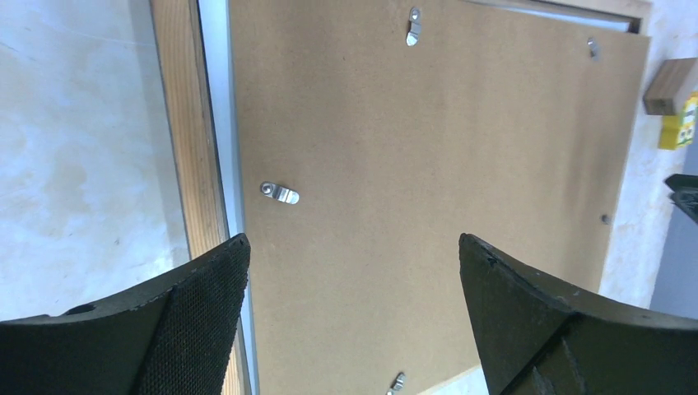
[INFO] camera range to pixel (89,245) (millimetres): 174
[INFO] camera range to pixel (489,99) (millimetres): 284
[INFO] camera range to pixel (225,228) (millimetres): 194
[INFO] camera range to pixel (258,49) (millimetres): 185
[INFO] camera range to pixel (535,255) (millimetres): 370
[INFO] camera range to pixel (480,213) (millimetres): 310
